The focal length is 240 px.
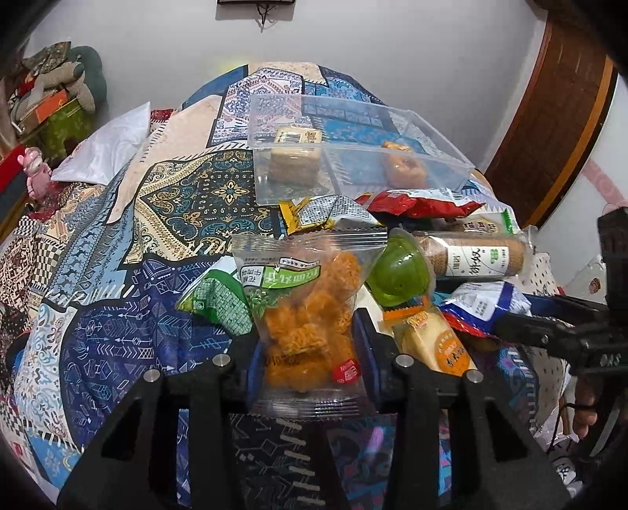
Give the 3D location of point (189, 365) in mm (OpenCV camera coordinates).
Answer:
(-78, 70, 124)

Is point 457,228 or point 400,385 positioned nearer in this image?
point 400,385

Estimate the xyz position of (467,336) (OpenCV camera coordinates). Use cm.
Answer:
(11.2, 6.1, 14.4)

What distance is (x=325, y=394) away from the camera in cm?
9.0

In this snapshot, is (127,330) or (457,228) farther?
(457,228)

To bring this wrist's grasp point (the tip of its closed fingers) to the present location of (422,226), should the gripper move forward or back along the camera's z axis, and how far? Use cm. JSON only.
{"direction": "forward", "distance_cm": 6.1}

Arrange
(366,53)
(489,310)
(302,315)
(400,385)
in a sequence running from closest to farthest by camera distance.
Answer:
1. (400,385)
2. (302,315)
3. (489,310)
4. (366,53)

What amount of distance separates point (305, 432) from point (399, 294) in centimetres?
10.7

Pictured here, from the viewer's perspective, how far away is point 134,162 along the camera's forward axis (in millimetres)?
289

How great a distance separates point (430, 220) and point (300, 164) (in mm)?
126

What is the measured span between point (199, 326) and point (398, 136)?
0.397 metres

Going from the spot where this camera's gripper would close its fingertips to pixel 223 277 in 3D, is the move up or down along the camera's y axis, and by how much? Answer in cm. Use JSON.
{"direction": "up", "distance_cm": 2.0}

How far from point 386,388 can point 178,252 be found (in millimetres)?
190

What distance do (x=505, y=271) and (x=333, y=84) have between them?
0.582 m

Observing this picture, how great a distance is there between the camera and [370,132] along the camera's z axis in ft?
1.260

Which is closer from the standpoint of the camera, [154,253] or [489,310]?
[489,310]

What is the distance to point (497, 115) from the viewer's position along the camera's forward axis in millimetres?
1363

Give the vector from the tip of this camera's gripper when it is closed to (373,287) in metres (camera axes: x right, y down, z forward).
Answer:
(0.040, -0.012, 0.028)

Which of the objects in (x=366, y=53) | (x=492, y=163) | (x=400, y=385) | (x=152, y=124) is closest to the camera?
(x=400, y=385)

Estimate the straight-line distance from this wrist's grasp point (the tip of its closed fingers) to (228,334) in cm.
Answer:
5.9

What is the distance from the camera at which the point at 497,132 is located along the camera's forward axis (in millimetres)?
1492

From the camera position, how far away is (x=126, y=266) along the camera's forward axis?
6.72 inches

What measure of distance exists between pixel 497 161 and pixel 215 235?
2355 millimetres

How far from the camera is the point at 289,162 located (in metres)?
0.199

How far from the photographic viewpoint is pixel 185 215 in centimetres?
21.6

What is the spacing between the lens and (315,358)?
92mm

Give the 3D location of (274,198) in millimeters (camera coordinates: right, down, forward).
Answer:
(-40, -54, 231)
